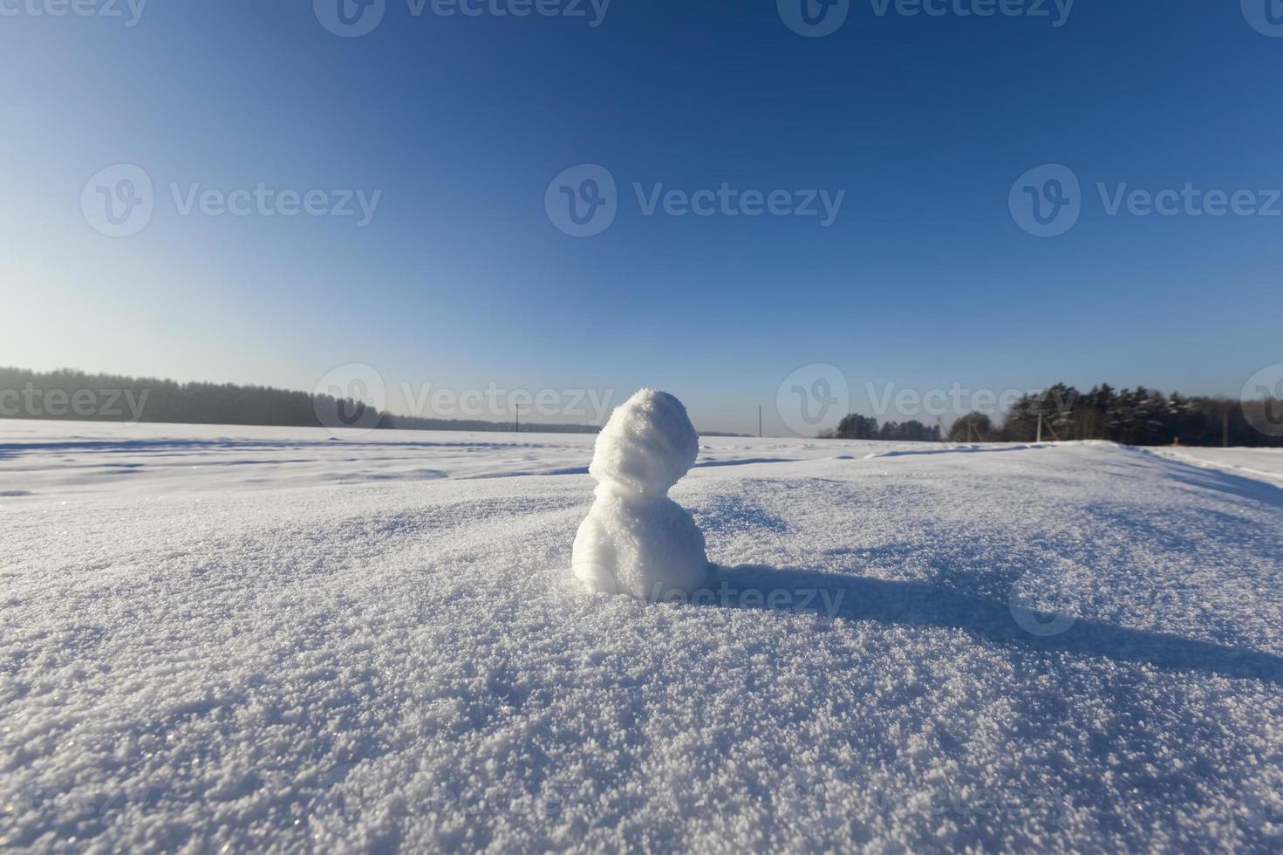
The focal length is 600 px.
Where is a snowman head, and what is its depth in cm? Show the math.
Location: (644, 446)
Endpoints: (608, 490), (680, 402)
Apparent size = sqrt((680 - 608)^2 + (490 - 402)^2) = 114 px
True size ≈ 13.5 cm
Depth = focal length * true size / apparent size = 600 * 13.5 / 114 = 71.1 cm
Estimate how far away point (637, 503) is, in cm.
71.4
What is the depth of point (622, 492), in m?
0.715
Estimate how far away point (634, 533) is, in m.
0.682
